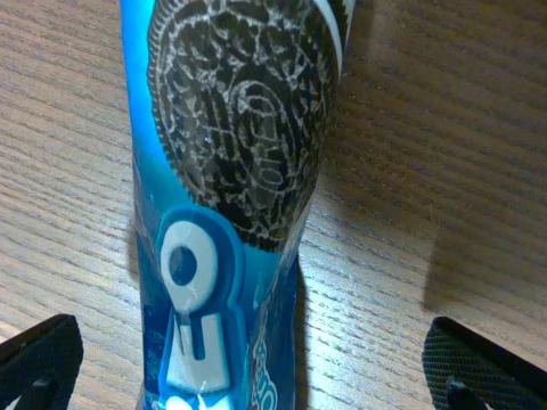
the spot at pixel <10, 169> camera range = 10.6cm.
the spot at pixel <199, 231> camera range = 5.6cm.
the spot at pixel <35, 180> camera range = 10.6cm.
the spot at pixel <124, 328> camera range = 11.9cm.
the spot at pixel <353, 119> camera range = 9.3cm.
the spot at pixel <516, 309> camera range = 10.4cm.
